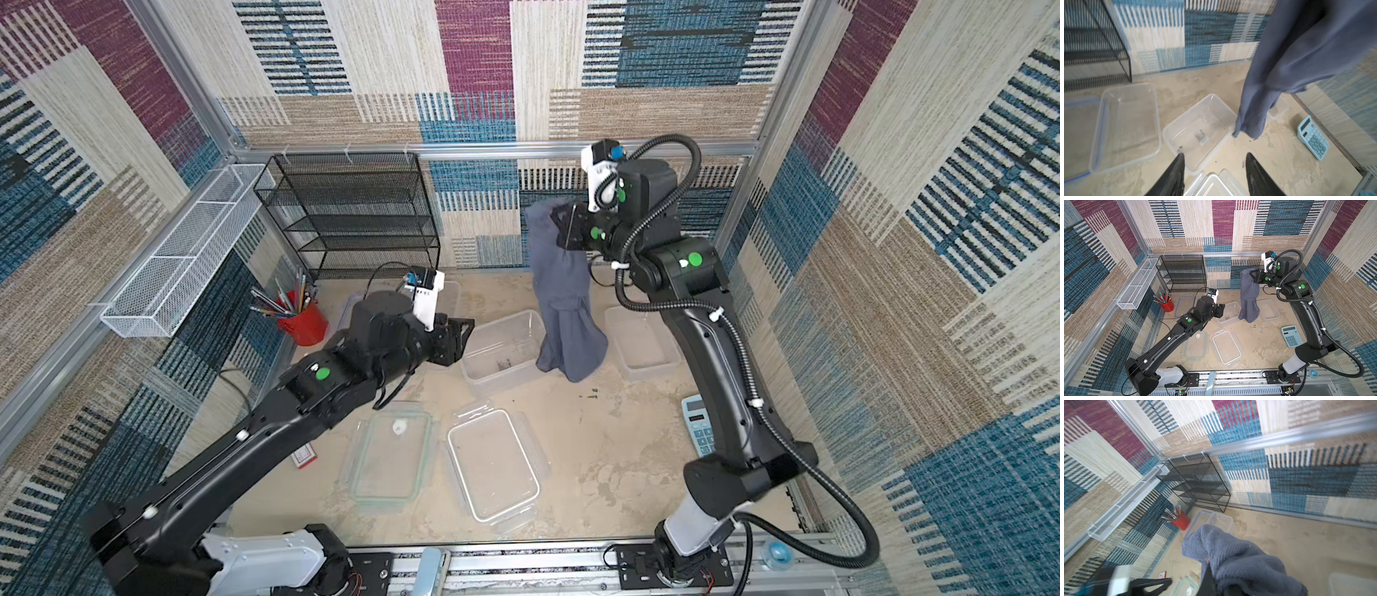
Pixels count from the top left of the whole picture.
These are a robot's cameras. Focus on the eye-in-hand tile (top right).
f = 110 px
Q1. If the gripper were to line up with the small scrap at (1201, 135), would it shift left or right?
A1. Left for the small scrap at (1201, 135).

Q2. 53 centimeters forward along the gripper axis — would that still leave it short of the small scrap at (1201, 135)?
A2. no

